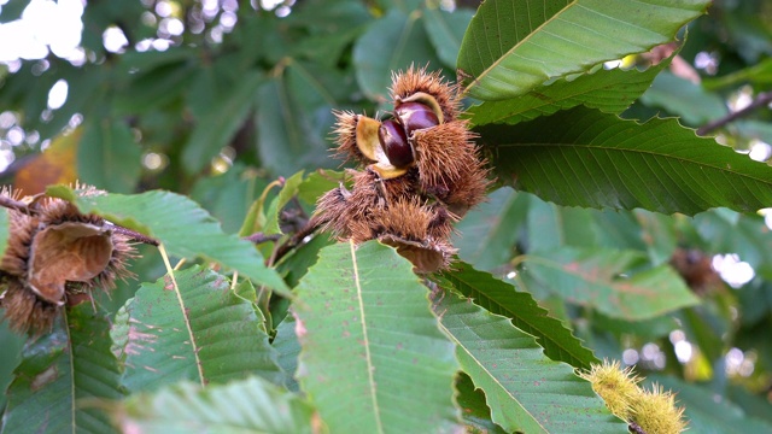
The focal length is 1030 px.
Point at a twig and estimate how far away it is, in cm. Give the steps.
Pixel: (296, 239)
Edges: (273, 259), (317, 221)
Size in pixels = sqrt((317 - 273)^2 + (259 - 221)^2) = 58 px
True size: about 3.2 cm
Depth = focal length * true size / size in pixels = 1030 * 3.2 / 58 = 56.8 cm
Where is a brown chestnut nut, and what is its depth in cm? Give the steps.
Pixel: (395, 144)
Edges: (385, 121), (404, 166)
Size in pixels = sqrt((404 - 385)^2 + (166 - 121)^2) = 49 px
True size: about 2.4 cm
Depth = focal length * true size / size in pixels = 1030 * 2.4 / 49 = 50.4 cm
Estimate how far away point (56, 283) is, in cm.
45.5
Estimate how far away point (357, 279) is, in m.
0.43
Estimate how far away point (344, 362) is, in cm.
38.5
